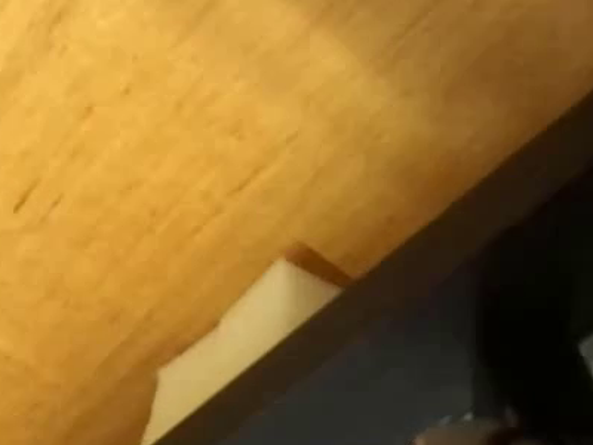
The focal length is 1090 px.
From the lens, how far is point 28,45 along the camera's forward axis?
0.750 feet

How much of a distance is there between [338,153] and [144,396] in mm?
97

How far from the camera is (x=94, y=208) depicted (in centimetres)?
25.1

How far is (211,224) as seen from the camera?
247 mm

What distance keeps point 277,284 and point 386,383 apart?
0.232 feet

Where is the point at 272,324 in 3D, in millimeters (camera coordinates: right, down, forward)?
(-5, 22, 237)

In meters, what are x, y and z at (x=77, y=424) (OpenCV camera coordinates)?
(-0.060, 0.056, 0.300)

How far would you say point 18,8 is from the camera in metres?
0.224

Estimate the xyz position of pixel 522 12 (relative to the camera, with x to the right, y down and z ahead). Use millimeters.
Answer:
(42, -38, 201)

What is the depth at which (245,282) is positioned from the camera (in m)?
0.256

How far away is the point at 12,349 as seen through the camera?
286 millimetres

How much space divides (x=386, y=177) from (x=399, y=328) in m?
0.066

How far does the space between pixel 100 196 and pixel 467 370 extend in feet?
0.357

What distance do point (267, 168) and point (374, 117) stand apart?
0.027 m

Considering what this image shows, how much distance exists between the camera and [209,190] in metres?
0.241

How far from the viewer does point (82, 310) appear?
0.893ft

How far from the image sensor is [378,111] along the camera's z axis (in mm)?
220

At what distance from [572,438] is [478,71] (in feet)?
0.316
